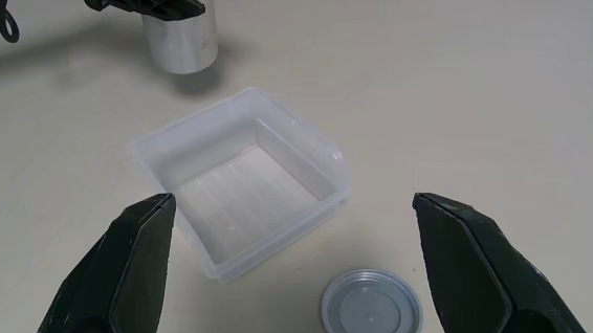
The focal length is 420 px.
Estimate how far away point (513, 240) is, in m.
0.236
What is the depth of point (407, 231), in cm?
24.9
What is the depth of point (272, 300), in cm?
22.9
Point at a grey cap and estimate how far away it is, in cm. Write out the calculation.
Position in the image: (371, 310)
Opposite edges: (322, 316), (421, 316)
Apparent size = 421 − 322 = 99 px
Actual size ≈ 5.0 cm
Depth = focal length × actual size ÷ apparent size = 420 × 5.0 ÷ 99 = 21.2 cm
